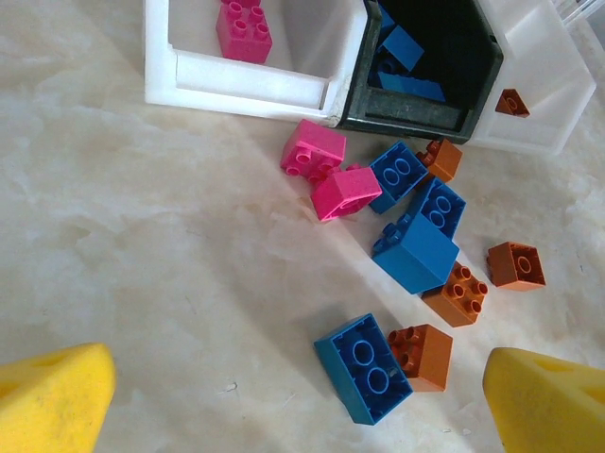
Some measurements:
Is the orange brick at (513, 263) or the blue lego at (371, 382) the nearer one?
Of the orange brick at (513, 263) and the blue lego at (371, 382), the shallower in depth is the blue lego.

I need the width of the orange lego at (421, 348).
The orange lego at (421, 348) has a width of 29 mm.

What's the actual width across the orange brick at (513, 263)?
The orange brick at (513, 263) has a width of 38 mm.

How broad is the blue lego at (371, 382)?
For the blue lego at (371, 382), the width is 36 mm.

